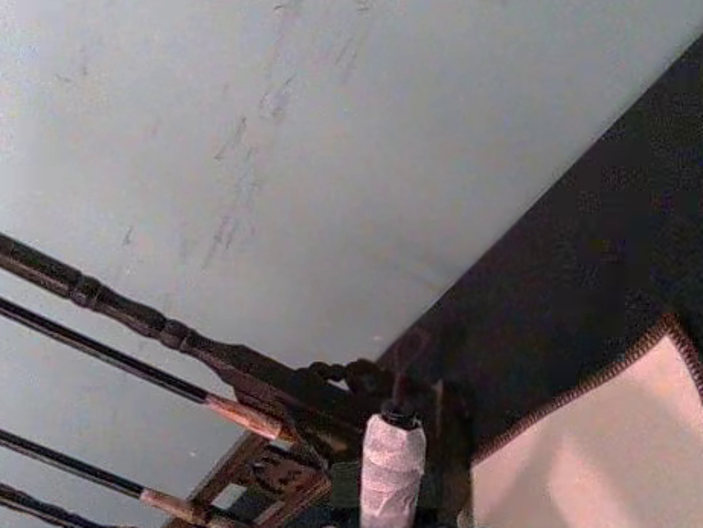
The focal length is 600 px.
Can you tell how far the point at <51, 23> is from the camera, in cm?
Depth: 35.0 centimetres.
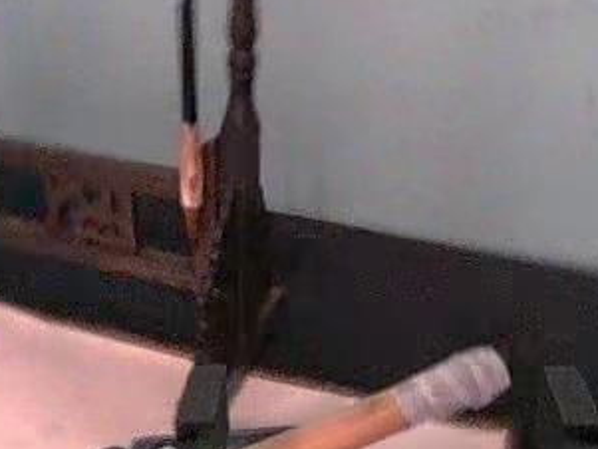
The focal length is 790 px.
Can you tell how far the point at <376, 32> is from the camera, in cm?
Depth: 45.8 centimetres.
